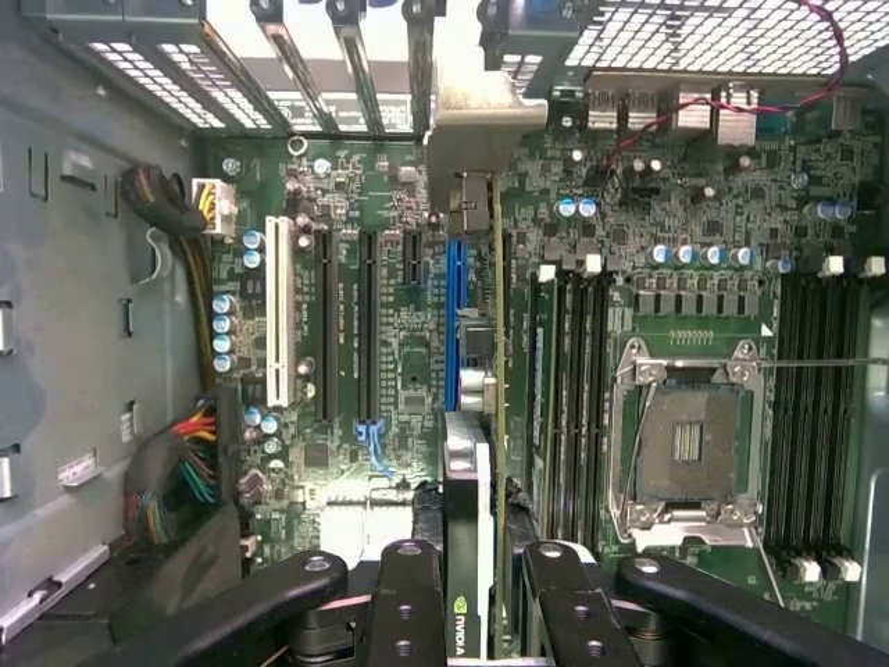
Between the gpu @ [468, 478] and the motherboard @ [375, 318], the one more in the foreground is the gpu.
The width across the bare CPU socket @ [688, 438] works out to 48 mm.
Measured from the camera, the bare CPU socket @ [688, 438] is 269 mm away.
